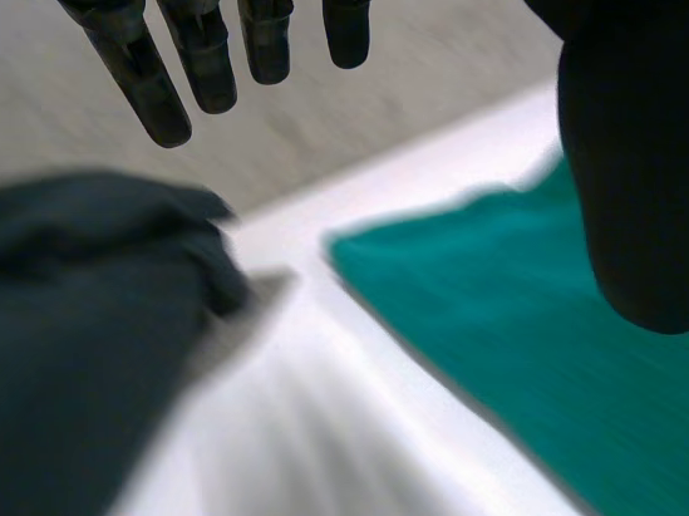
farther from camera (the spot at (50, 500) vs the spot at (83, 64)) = spot at (83, 64)
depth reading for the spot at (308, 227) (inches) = 25.8
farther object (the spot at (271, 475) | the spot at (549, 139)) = spot at (549, 139)
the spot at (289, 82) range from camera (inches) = 28.5
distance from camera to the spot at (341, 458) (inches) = 10.6
